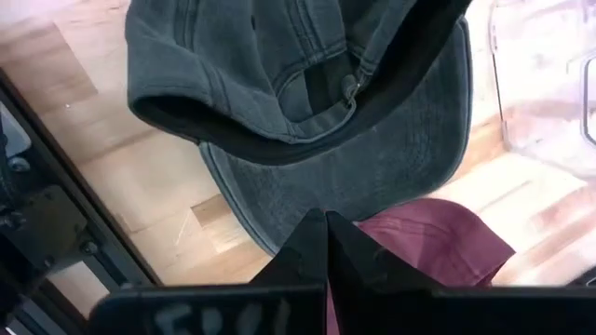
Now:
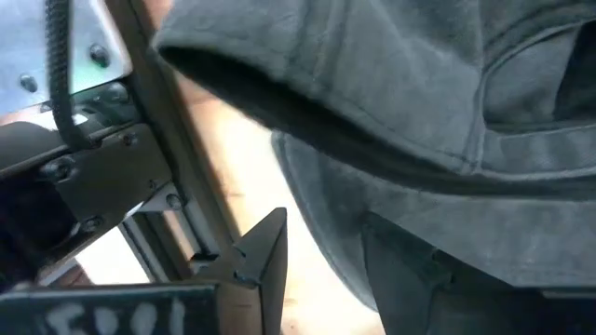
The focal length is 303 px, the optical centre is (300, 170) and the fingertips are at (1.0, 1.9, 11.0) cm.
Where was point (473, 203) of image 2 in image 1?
[300, 164]
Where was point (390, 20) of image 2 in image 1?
[230, 78]
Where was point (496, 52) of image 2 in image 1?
[277, 87]
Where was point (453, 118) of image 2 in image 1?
[277, 117]
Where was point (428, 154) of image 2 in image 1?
[275, 136]
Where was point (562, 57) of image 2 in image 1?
[303, 85]
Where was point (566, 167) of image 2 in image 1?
[327, 128]
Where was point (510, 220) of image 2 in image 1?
[320, 167]
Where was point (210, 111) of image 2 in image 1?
[98, 167]
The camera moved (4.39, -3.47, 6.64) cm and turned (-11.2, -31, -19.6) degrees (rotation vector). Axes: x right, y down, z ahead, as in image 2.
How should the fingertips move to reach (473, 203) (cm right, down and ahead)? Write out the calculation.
In image 1: (300, 164)
Lens distortion: small
Without the rotation = (300, 164) rotated by (11.2, 31, 19.6) degrees = (496, 130)
Disparity in y = 130 - 203 = -73 px
Pixels from centre = 130 - 170 = -40 px
Depth = (focal length * move down - pixels from centre * move ahead) / disparity = (303 * (-3.47) - (-40) * 6.64) / (-73) = (-1051.41 - (-265.6)) / (-73) = -785.81 / (-73) = 10.8 cm
Right of the camera = (x - centre x) * depth / focal length = (473 - 300) * 10.8 / 303 = 6.2 cm
Down from the camera = (y - centre y) * depth / focal length = (203 - 170) * 10.8 / 303 = 1.2 cm
Offset = (right, down, depth) - fingertips = (6.2, 1.2, 10.8) - (1.0, 1.9, 11.0) = (5.2, -0.7, -0.2) cm
Is that point where the fingertips would close? no
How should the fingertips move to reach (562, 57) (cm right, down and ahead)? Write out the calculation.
In image 1: (303, 85)
Lens distortion: small, but the shift is too small to rely on once the turn is undone
Depth ≈ 9.2 cm
Right of the camera = (x - centre x) * depth / focal length = (562 - 300) * 9.2 / 303 = 8.0 cm
Down from the camera = (y - centre y) * depth / focal length = (57 - 170) * 9.2 / 303 = -3.4 cm
Offset = (right, down, depth) - fingertips = (8.0, -3.4, 9.2) - (1.0, 1.9, 11.0) = (7.0, -5.3, -1.8) cm
Is that point where the fingertips would close? no
